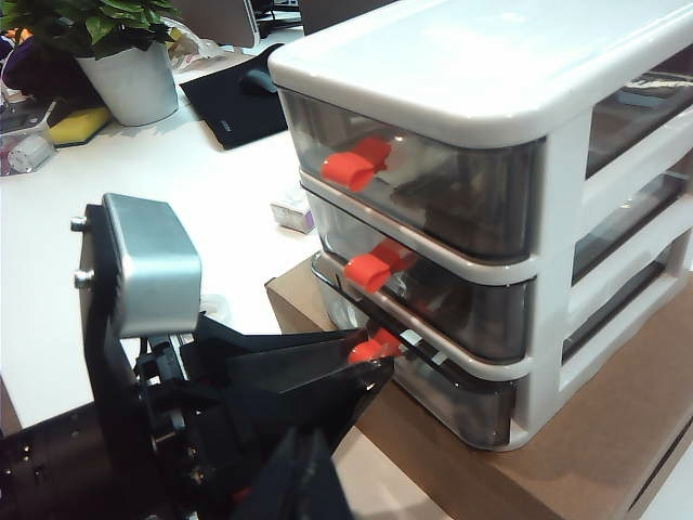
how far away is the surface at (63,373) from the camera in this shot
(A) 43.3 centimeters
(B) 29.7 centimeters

(A) 43.3 centimeters

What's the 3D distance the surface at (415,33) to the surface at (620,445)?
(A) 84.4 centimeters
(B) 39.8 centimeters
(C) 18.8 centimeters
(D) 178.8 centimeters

(C) 18.8 centimeters

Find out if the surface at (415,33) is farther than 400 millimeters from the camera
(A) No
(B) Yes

(A) No

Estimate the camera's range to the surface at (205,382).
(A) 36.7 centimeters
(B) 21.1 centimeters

(B) 21.1 centimeters

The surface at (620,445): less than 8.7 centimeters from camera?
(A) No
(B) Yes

(A) No

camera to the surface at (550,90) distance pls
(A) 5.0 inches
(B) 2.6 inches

(A) 5.0 inches

